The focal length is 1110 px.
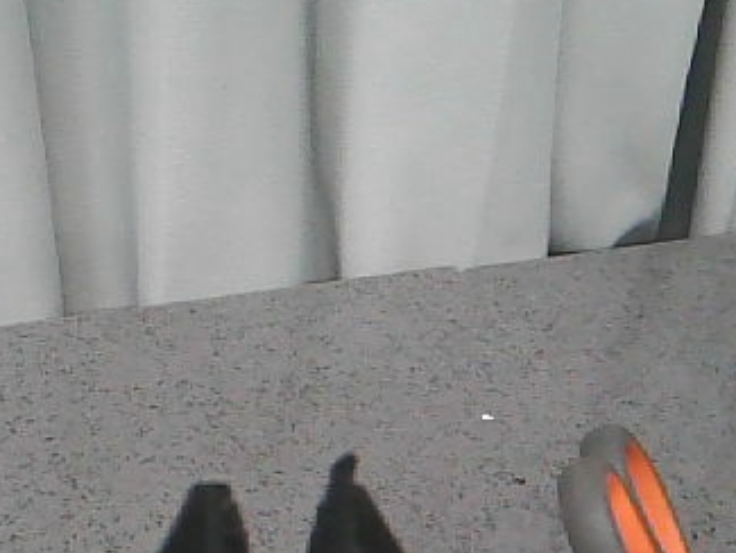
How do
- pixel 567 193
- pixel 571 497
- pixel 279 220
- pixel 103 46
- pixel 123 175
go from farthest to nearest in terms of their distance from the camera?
pixel 567 193
pixel 279 220
pixel 123 175
pixel 103 46
pixel 571 497

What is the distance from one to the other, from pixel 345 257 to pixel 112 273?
0.429 ft

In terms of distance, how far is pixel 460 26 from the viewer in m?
0.552

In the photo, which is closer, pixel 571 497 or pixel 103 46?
pixel 571 497

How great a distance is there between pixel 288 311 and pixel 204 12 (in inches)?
6.55

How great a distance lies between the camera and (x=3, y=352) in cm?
52.8

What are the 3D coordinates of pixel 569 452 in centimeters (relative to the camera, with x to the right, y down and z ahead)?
(9.1, 7.9, 51.8)

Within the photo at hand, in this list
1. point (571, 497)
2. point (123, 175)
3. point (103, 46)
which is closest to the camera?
point (571, 497)

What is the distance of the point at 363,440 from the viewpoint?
507 millimetres

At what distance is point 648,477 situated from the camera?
0.286 meters

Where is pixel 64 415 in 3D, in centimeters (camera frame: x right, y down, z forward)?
(-13.7, 6.3, 49.6)

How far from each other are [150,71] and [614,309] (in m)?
0.284

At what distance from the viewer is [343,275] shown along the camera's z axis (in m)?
0.631

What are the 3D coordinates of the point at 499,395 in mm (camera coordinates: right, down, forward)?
(63, 57, 547)

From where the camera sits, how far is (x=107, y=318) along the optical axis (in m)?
0.560

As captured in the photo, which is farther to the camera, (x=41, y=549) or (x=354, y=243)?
(x=354, y=243)

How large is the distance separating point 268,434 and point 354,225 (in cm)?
15.2

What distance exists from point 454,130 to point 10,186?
0.229 meters

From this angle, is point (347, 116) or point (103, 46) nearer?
point (103, 46)

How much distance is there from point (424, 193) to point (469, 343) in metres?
0.086

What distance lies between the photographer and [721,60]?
669 mm

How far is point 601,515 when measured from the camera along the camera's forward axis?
252 millimetres

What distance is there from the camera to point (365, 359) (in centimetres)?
55.9
